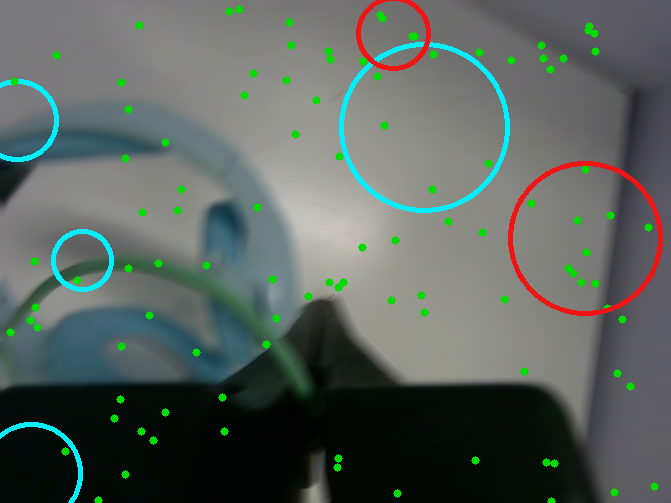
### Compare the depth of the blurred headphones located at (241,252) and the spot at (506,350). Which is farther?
spot at (506,350)

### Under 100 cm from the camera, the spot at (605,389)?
Yes

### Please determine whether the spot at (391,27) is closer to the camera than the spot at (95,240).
No

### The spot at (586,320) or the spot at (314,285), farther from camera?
spot at (586,320)

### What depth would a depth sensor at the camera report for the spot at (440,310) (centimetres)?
50.3

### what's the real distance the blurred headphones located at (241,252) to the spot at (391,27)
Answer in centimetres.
40.6

